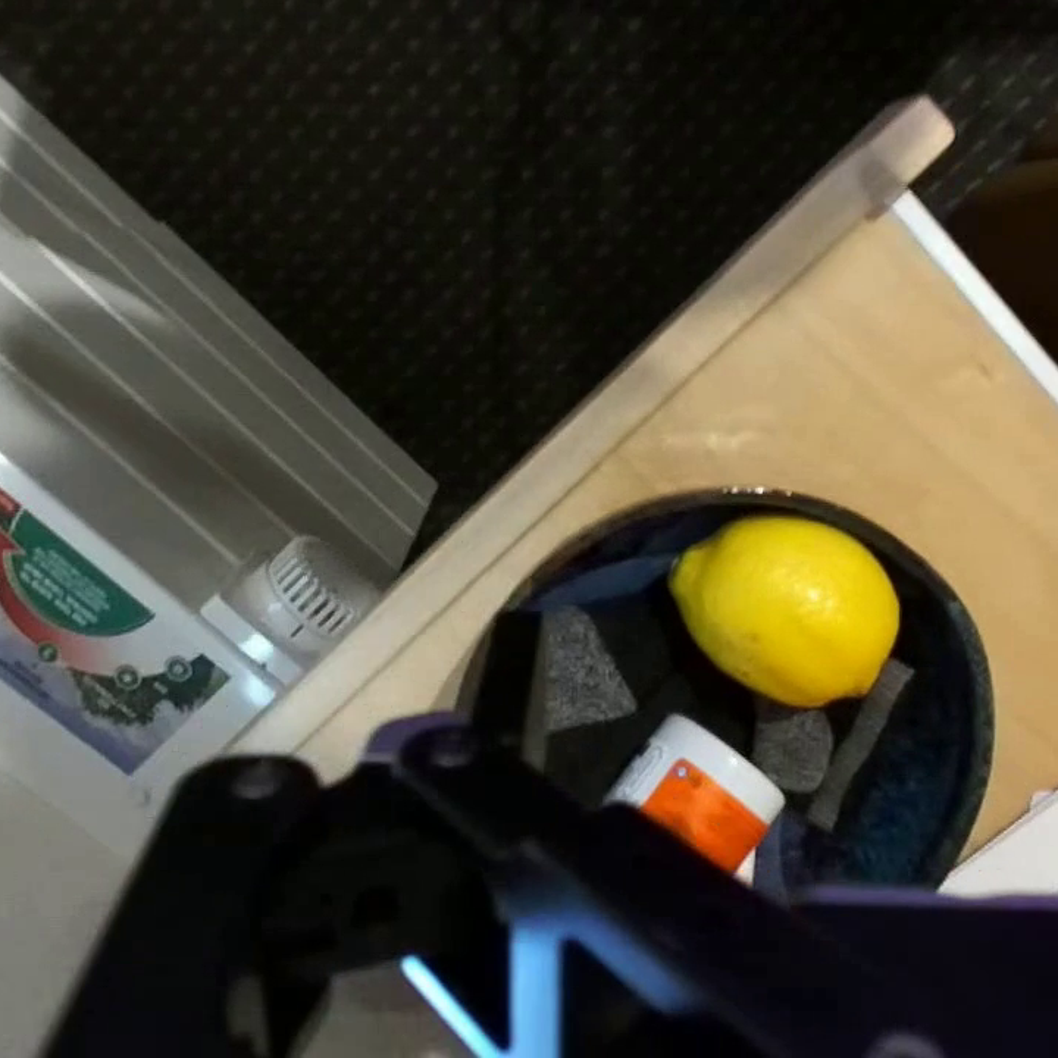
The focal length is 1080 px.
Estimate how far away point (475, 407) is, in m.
1.118
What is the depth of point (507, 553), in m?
0.416
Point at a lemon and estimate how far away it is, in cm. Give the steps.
Location: (783, 592)
Endpoints: (696, 545), (882, 664)
Size in pixels = sqrt((882 - 696)^2 + (664 - 545)^2) = 221 px
Actual size: about 7.2 cm
Depth = focal length * actual size / size in pixels = 1080 * 7.2 / 221 = 35.2 cm
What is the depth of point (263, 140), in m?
1.031
